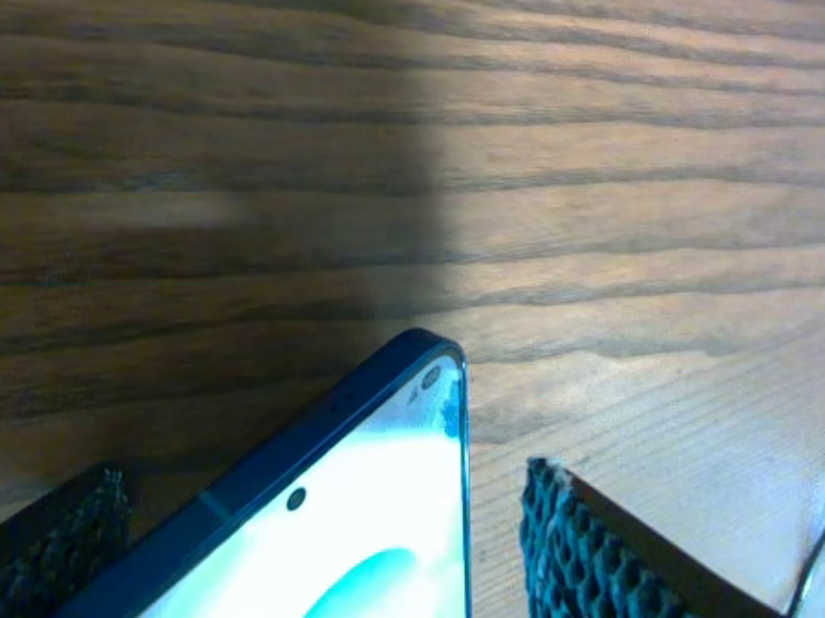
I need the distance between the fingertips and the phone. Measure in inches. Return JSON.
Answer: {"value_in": 0.4}
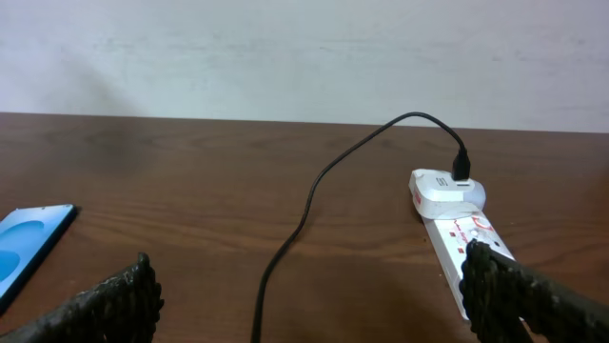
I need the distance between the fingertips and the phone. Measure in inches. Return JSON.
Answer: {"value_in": 15.5}
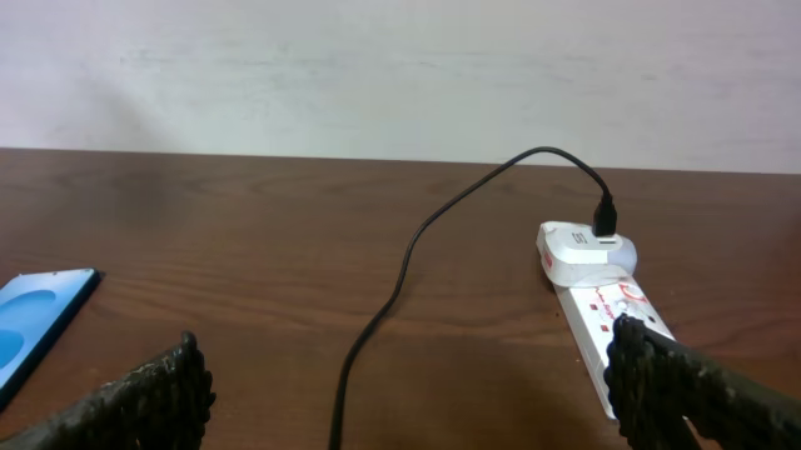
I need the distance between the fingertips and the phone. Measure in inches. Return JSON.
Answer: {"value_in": 15.5}
